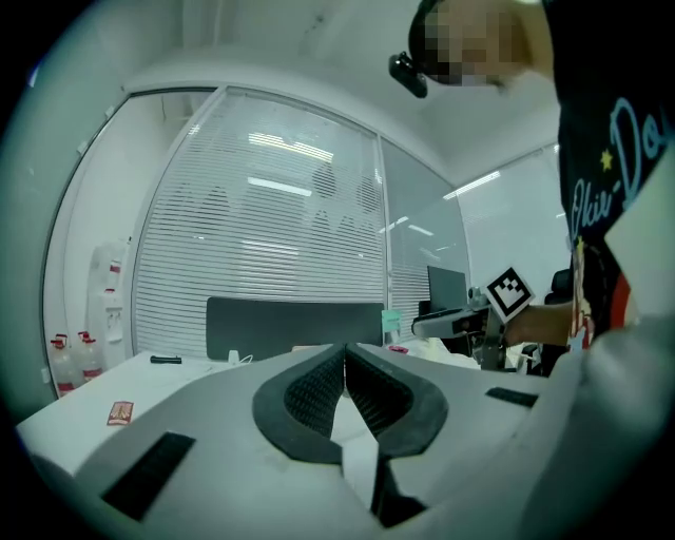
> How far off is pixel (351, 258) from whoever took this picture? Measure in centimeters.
83.8 centimeters
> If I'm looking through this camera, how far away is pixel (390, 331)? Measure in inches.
31.5 inches
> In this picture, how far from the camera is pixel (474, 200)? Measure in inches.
54.3 inches
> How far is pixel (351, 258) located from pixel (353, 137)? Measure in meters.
0.944 meters
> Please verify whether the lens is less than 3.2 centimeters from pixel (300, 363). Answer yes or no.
No
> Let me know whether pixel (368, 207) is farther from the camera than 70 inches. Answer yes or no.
No
